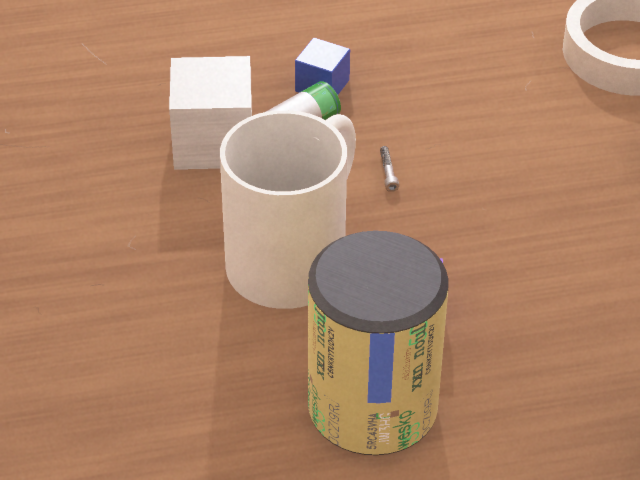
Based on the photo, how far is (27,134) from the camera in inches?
43.56

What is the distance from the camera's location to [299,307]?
0.996 m

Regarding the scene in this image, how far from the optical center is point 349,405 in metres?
0.886

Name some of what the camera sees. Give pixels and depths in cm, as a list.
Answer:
- can (375, 341): 84.5 cm
- mug (282, 221): 94.3 cm

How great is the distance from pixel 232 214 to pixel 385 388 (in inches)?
6.09

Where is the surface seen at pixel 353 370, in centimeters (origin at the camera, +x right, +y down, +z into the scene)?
(1.8, 6.9, 86.4)

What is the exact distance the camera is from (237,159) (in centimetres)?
98.4

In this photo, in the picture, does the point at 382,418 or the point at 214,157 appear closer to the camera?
the point at 382,418

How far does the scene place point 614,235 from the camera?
1041 millimetres

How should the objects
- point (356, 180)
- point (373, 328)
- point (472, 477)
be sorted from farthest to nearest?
1. point (356, 180)
2. point (472, 477)
3. point (373, 328)

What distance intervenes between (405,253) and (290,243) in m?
0.103

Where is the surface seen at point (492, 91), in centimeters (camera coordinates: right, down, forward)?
(12.0, -10.3, 114.1)

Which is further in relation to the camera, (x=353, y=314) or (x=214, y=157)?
(x=214, y=157)

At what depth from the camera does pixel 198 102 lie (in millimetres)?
1051

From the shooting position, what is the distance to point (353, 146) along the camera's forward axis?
3.357 feet

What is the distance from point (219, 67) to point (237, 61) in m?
0.013

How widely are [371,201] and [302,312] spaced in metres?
0.107

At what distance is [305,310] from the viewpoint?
994mm
